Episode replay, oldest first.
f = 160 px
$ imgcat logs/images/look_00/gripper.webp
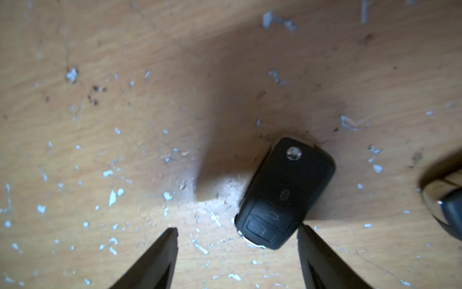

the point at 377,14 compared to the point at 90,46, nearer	The point at 377,14.
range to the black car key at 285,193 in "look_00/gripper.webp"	0.08 meters.
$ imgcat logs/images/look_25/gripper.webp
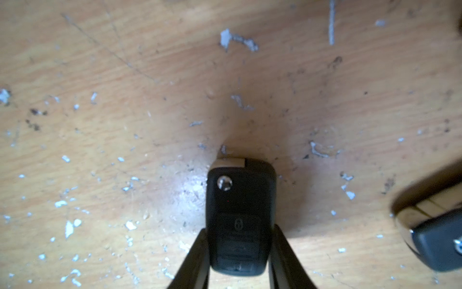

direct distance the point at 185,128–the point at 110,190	0.06 meters.
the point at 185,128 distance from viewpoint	0.08 meters.
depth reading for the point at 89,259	0.12 meters.
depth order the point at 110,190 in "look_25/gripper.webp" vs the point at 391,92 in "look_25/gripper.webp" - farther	The point at 110,190 in "look_25/gripper.webp".
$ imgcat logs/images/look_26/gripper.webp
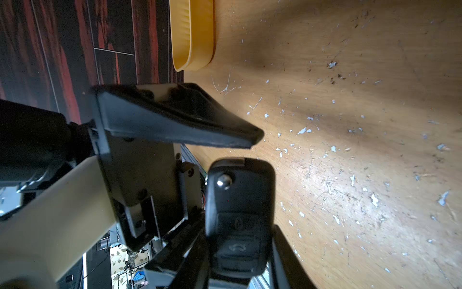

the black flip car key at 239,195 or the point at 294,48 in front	The black flip car key at 239,195.
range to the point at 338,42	0.18 meters.
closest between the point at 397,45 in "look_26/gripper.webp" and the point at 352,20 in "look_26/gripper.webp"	The point at 397,45 in "look_26/gripper.webp".
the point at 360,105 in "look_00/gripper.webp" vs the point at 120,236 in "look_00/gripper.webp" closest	The point at 360,105 in "look_00/gripper.webp".
